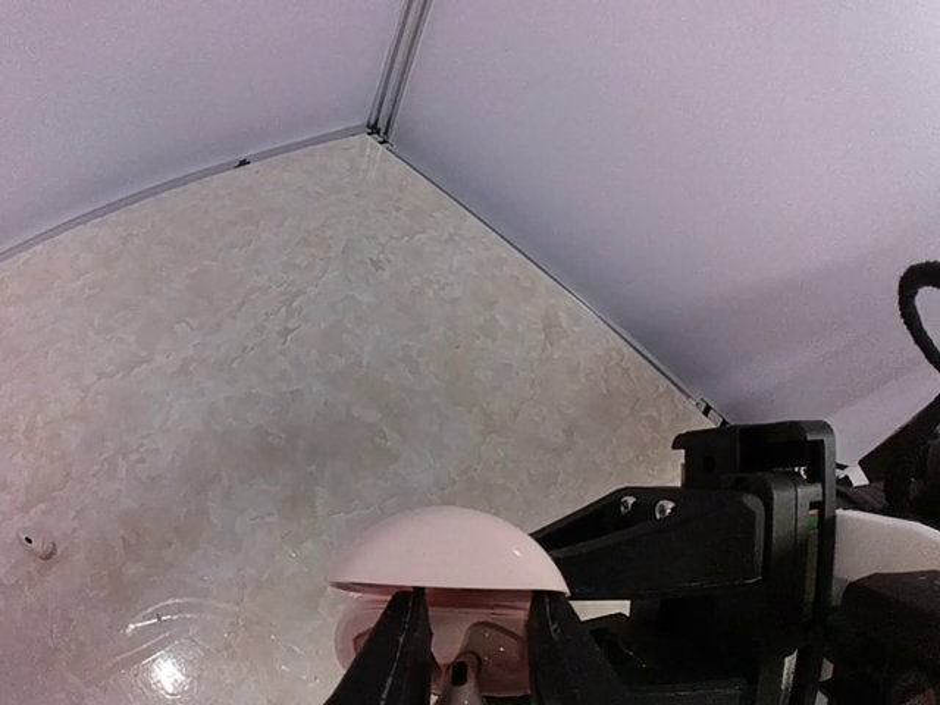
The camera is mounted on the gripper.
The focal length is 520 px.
### To crop the lid out of the photo while keeping the small pale earbud seen at (464, 679), which edge should you trim from: bottom or top?
top

### If you slide a card upward over the picture from the bottom, which of the small pale earbud seen at (464, 679) or the lid disappears sooner?
the small pale earbud

